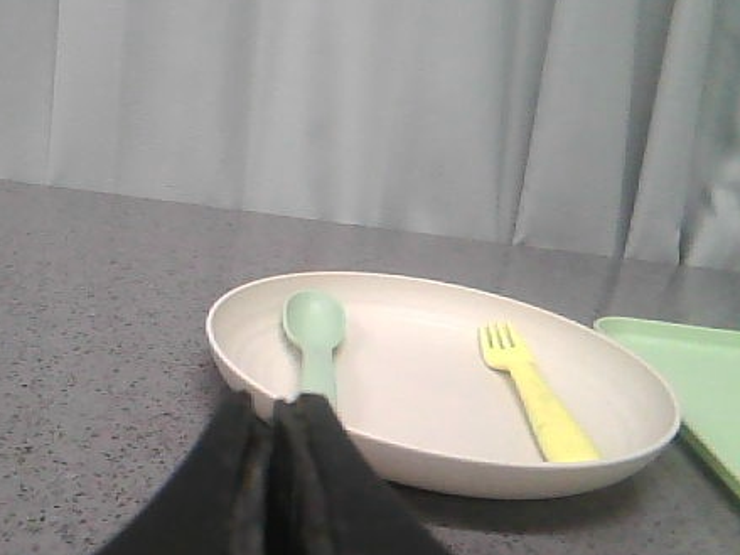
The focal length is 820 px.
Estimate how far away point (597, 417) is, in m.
0.407
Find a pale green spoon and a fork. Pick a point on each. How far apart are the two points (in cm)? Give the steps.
Pale green spoon: pixel (312, 336), depth ≈ 44.1 cm
Fork: pixel (535, 393), depth ≈ 40.9 cm
Difference across the image ≈ 11.1 cm
Depth difference = 44.1 − 40.9 = 3.2 cm
Distance = √(difference across the image² + depth difference²) = √(11.1² + 3.2²) = 11.6 cm
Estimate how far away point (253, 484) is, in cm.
9.6
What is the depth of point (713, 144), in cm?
77.4
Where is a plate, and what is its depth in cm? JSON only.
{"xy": [418, 459], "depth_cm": 30.6}
